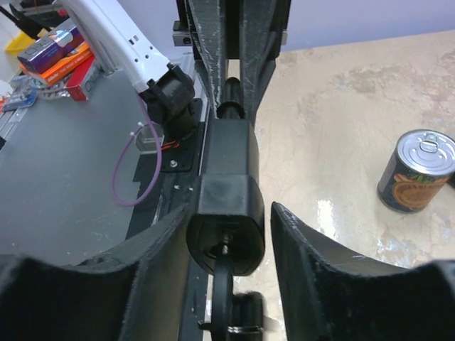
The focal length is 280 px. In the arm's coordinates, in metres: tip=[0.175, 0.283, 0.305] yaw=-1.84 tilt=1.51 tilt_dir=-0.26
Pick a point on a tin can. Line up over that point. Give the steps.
Tin can: at (421, 165)
Where the gripper would land: (230, 208)
Gap right in the picture ~ 0.208 m
Gap up in the picture ~ 0.138 m
Picture right, in the arm's axes = (cos(yaw), sin(yaw)) = (cos(-1.84), sin(-1.84)) = (-0.266, -0.964)
Picture up, in the arm's axes = (-sin(yaw), cos(yaw)) = (0.964, -0.266)
Move = gap right * picture right + gap up * picture up = 0.208 * (-0.266, -0.964) + 0.138 * (0.964, -0.266) = (0.078, -0.237) m
Target = tip + move = (0.175, 0.283) + (0.078, -0.237) = (0.253, 0.046) m
Distance to move = sqrt(0.078**2 + (-0.237)**2) = 0.250 m
Already lined up (within 0.02 m)? 0.250 >= 0.02, so no
